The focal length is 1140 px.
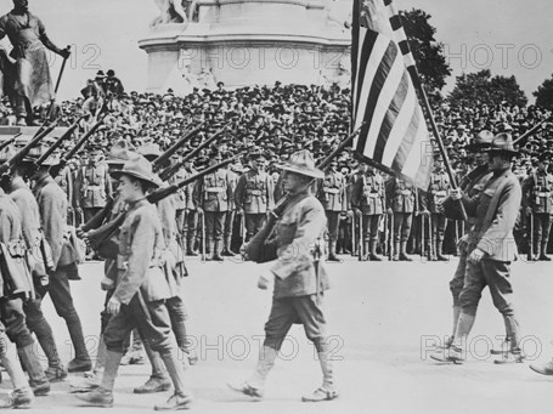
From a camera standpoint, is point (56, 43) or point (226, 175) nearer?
point (56, 43)

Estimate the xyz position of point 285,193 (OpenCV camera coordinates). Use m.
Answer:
(0.07, -0.11, 9.49)

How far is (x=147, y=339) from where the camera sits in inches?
329

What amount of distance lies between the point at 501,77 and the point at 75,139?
432cm

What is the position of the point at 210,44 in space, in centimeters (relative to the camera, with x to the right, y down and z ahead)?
(-69, -171, 1198)

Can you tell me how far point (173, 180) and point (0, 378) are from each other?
287 cm

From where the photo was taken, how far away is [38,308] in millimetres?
9011

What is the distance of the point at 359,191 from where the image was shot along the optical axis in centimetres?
1457

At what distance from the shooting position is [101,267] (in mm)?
12002

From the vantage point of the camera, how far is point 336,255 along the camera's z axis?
13.9m

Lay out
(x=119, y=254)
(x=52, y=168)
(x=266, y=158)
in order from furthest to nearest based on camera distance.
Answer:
(x=266, y=158) > (x=52, y=168) > (x=119, y=254)

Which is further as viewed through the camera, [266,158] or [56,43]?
[266,158]

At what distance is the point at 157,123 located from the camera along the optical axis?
1113cm

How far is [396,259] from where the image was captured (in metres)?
14.2

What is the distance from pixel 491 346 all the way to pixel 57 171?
410 centimetres

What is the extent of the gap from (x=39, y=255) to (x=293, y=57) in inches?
159

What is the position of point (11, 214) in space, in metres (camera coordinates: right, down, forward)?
(-2.00, 0.05, 8.66)

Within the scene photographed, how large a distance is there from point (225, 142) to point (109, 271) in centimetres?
368

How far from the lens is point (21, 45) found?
10.5 metres

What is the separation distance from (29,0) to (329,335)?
3965 millimetres

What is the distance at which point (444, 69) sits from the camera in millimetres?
11077

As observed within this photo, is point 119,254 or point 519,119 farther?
point 519,119

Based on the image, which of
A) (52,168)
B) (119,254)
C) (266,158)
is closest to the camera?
(119,254)
